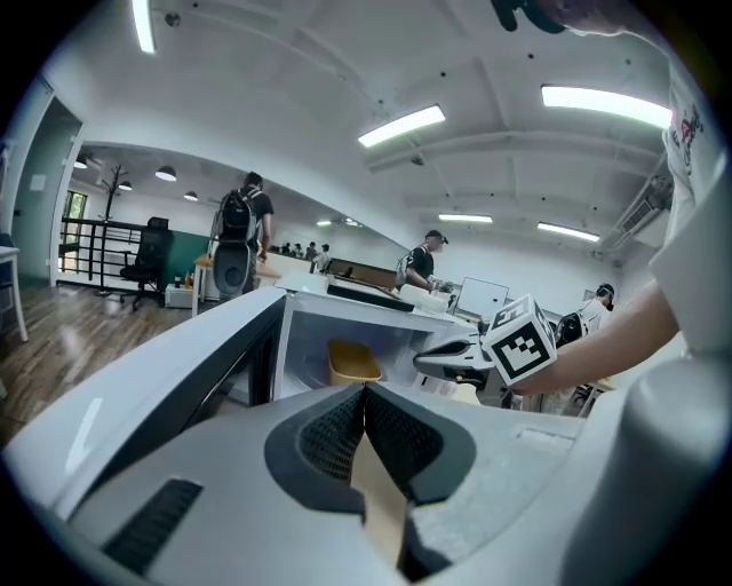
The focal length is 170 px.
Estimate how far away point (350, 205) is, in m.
3.421
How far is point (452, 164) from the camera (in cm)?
261.1
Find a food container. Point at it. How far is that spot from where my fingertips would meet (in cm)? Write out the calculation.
Where the fingertips would meet: pixel (377, 375), depth: about 11.0 cm
Food container: pixel (352, 362), depth: about 45.8 cm
Forward = object depth - fingertip depth = 45.8 - 11.0 = 34.8 cm
Right of the fingertips: about -4.2 cm
Down from the fingertips: about 13.0 cm
Total distance = sqrt(forward^2 + right^2 + down^2) = sqrt(34.8^2 + (-4.2)^2 + 13.0^2) = 37.4 cm
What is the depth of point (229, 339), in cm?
8.5
